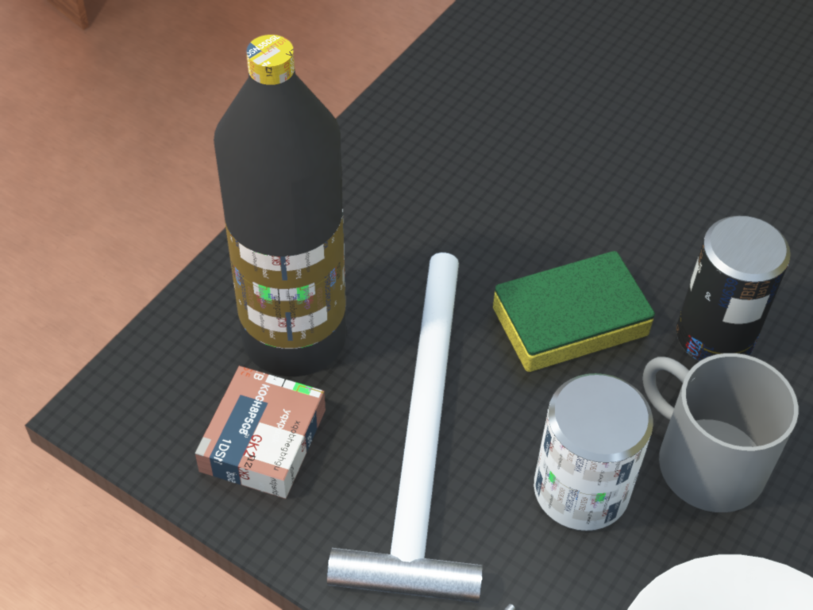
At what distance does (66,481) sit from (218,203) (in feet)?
1.81

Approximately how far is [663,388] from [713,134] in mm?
305

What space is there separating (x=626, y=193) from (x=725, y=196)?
9.1 cm

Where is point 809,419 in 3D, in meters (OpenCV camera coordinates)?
(0.326, 0.093, 1.025)

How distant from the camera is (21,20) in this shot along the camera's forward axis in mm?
2379

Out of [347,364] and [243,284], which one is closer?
[243,284]

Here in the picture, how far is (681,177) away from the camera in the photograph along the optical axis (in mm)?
1184

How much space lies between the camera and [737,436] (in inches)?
39.74

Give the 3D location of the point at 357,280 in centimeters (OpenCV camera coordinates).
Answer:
(-4.2, -2.1, 110.2)

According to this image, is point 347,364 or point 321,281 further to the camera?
point 347,364

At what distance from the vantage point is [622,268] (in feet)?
3.54

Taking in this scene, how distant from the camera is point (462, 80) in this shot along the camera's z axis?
49.52 inches

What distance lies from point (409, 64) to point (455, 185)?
0.17 m

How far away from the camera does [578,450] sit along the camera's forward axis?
87.8 centimetres

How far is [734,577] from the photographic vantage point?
3.032ft

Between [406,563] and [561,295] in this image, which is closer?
[406,563]

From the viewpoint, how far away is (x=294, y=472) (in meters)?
0.97
